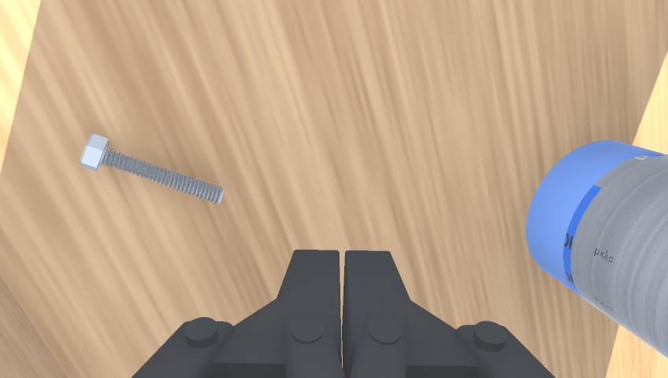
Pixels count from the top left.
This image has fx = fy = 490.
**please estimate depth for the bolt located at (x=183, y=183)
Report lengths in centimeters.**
10.1 cm.

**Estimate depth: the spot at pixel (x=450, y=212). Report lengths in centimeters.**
The spot at pixel (x=450, y=212) sits about 12.6 cm away.

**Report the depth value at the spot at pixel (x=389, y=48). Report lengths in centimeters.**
10.8 cm or so.

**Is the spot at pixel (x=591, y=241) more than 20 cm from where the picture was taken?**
nope

